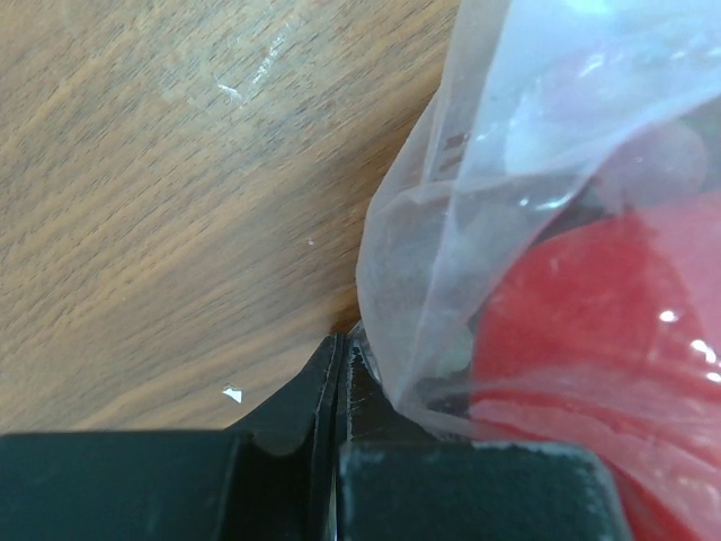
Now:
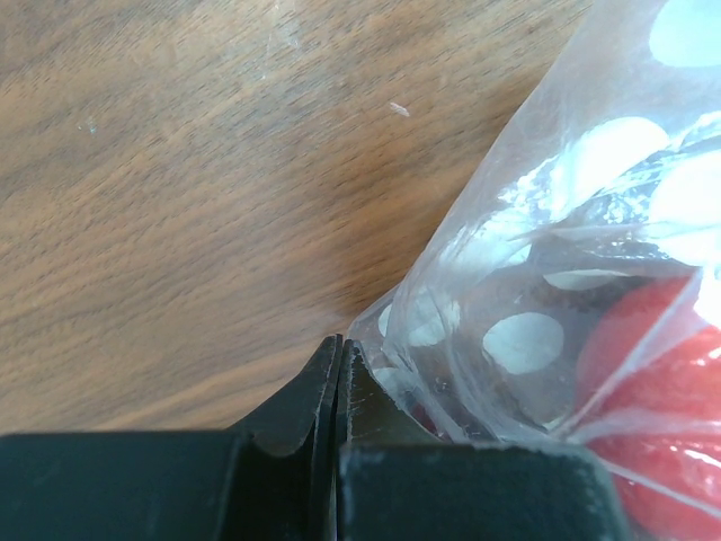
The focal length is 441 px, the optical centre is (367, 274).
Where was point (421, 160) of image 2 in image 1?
[268, 146]
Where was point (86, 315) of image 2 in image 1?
out of view
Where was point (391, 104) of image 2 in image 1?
[218, 86]
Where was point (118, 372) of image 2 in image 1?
[27, 398]
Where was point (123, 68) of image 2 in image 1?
out of view
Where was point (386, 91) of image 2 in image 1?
[210, 72]
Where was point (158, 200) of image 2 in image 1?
[11, 216]
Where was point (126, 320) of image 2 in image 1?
[19, 344]
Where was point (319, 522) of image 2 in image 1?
on the gripper
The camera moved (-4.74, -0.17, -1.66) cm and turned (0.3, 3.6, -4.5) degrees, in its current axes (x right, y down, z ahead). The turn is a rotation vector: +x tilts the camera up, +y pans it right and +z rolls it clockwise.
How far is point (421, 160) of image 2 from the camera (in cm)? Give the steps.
In image 1: (268, 146)
Lens distortion: small
Without the rotation = (268, 146) rotated by (-0.3, -3.6, 4.5) degrees = (249, 138)
Disparity in x = 249 - 421 = -172 px
Pixels from centre = 249 - 367 = -118 px
Depth = (focal length * move right - pixels from centre * move ahead) / disparity = (441 * (-4.74) - (-118) * (-1.66)) / (-172) = (-2090.34 - 195.88) / (-172) = -2286.22 / (-172) = 13.3 cm
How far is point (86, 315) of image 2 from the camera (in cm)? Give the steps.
In image 1: out of view, so can't triangulate
Estimated depth: about 16.9 cm
